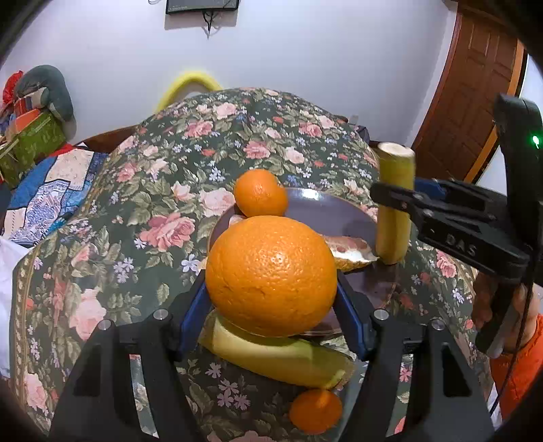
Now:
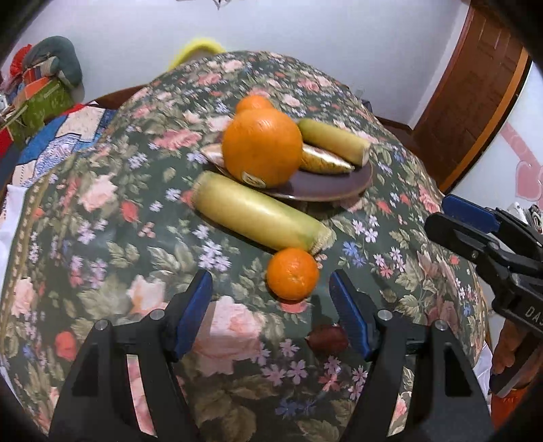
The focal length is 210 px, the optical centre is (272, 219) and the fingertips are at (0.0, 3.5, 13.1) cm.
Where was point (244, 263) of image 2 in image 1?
[265, 400]
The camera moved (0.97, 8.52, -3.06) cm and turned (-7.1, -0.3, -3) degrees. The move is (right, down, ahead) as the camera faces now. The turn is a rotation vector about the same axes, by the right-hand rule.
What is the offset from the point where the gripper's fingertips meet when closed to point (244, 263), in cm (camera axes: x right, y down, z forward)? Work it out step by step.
Match in image 1: (265, 400)
Lens distortion: too large to triangulate
Depth ~ 15.8 cm
Right of the camera = (x - centre x) * depth / focal length = (244 - 272) * 15.8 / 210 = -2.1 cm
Down from the camera = (y - centre y) * depth / focal length = (263 - 219) * 15.8 / 210 = 3.3 cm
From the fingertips = (right, down, depth) - fingertips = (-2.1, 3.3, 15.8) - (0.0, 3.5, 13.1) = (-2.1, -0.2, 2.7) cm
Between the fingers? no
